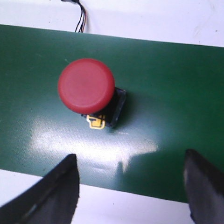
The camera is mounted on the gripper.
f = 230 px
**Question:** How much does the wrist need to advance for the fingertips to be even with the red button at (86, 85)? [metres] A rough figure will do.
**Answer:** That'd be 0.04 metres.

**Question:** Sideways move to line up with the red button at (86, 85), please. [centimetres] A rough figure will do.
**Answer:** That's 3 centimetres left.

